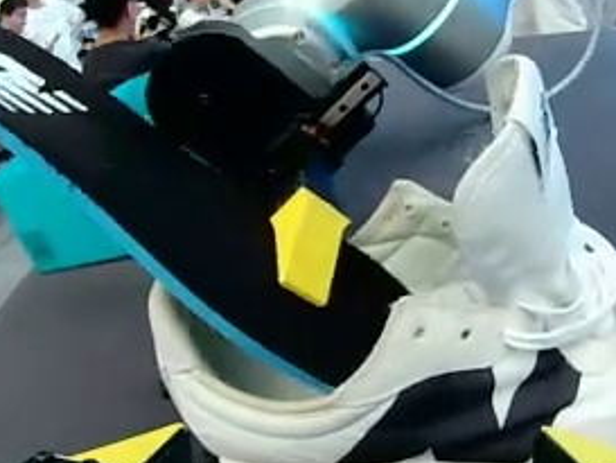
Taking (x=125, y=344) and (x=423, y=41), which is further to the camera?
(x=125, y=344)

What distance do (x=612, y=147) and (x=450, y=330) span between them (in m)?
0.379

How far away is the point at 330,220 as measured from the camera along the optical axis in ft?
0.618

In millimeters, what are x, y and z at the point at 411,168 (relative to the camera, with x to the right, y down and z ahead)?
(105, -65, 478)

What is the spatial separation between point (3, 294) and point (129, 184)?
121.86 inches

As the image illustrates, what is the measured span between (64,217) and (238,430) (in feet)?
1.328

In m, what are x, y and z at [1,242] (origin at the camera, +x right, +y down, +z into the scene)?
(-2.657, 0.064, 3.501)

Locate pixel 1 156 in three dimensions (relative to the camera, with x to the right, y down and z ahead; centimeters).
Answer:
(-297.5, -73.5, 387.7)

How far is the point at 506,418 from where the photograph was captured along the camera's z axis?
0.505ft

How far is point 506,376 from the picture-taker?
0.152 metres

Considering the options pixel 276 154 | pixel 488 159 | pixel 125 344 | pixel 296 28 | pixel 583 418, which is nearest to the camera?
pixel 488 159

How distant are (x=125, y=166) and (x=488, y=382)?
0.489 feet

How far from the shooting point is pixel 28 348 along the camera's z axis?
0.406m

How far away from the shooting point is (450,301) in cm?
14.8

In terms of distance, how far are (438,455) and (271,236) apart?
0.108 meters

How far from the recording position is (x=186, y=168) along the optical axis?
187mm

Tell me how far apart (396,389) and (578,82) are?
60.2cm

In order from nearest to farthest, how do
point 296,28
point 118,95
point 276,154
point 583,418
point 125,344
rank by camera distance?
point 583,418 < point 276,154 < point 296,28 < point 125,344 < point 118,95

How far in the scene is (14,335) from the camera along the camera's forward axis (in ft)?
1.431

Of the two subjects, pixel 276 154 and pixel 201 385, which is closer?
pixel 201 385

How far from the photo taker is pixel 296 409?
6.36 inches

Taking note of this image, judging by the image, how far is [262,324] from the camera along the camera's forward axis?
0.152m

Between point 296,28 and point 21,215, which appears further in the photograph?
point 21,215
